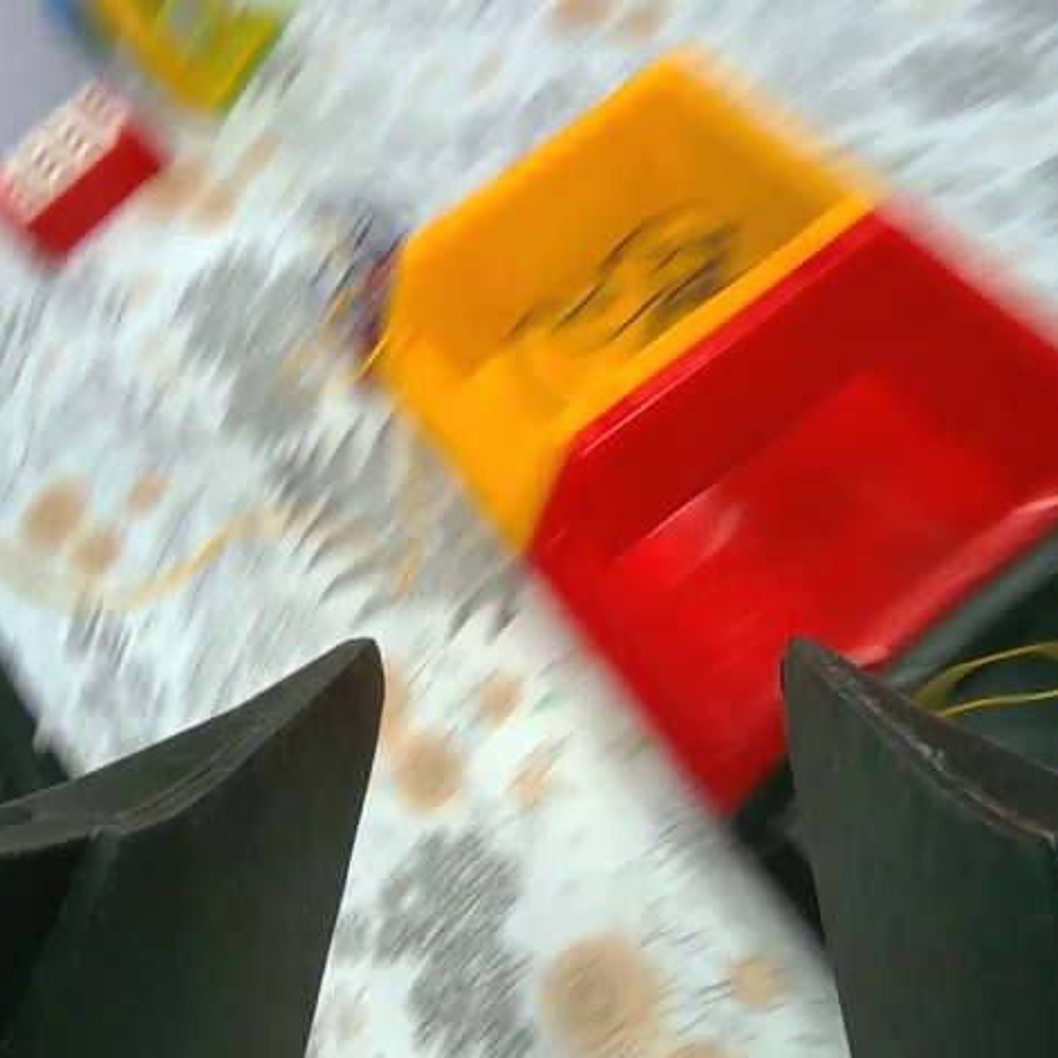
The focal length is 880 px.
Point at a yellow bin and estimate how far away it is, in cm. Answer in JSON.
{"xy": [545, 297], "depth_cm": 40.2}
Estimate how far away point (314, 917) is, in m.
0.115
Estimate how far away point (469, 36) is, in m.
0.519
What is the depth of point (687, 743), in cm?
28.9
